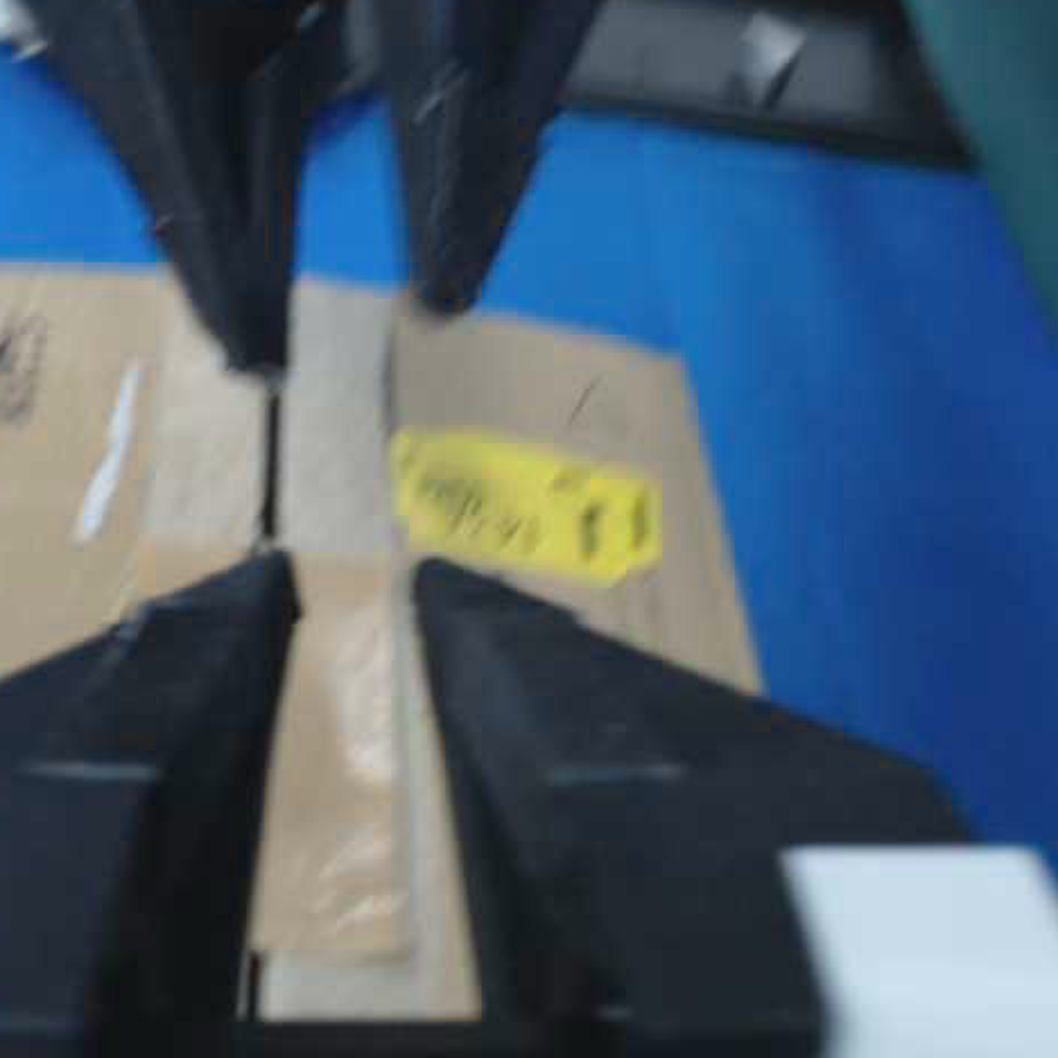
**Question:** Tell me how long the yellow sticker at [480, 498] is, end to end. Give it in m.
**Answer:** Estimated 0.061 m.

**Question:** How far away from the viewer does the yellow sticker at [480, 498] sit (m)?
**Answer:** The yellow sticker at [480, 498] sits about 0.317 m away.

